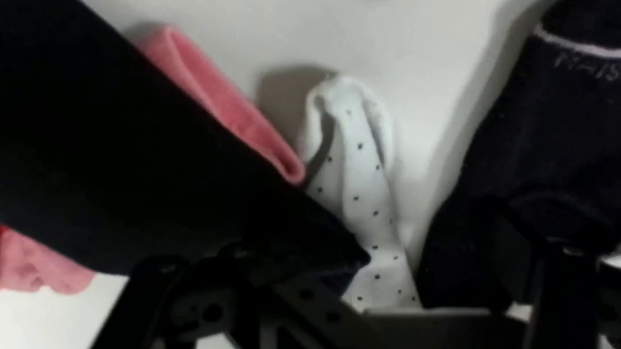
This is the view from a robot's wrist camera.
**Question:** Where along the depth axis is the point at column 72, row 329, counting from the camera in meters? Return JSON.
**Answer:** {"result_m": 0.209}

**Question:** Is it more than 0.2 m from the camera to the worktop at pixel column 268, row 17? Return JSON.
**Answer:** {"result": false}

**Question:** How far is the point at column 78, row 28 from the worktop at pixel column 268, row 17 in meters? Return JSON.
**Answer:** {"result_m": 0.057}

